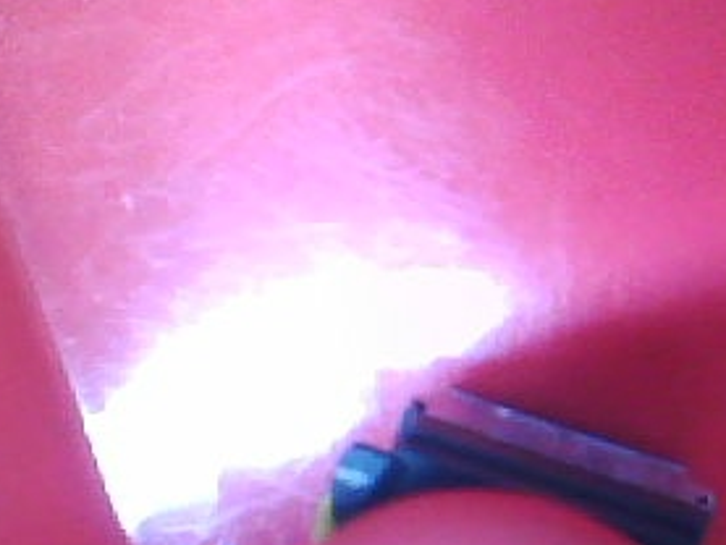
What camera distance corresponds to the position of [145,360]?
0.17 metres

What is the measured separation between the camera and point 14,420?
163mm

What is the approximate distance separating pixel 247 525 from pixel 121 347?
0.03 m

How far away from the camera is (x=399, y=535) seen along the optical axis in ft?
0.29

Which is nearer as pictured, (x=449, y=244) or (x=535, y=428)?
(x=535, y=428)

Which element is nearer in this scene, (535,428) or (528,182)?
(535,428)

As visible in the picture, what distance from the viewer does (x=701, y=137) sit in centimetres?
15.7

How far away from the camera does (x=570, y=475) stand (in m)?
0.12

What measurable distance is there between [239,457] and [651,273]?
0.06 meters

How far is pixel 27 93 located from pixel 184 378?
41 mm

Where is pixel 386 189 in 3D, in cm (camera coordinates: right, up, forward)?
(0.3, 1.0, 16.2)

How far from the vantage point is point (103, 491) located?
168mm

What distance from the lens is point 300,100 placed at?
163mm

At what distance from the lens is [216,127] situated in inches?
6.49

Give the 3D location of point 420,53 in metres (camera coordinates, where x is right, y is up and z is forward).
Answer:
(0.007, 0.027, 0.161)

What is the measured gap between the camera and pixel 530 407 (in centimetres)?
16.0

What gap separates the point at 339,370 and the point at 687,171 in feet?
0.17

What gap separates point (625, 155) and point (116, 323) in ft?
0.22

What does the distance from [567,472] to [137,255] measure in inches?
2.66

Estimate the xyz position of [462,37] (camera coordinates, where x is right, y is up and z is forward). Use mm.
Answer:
(12, 29, 161)

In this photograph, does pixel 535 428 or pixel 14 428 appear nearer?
pixel 535 428
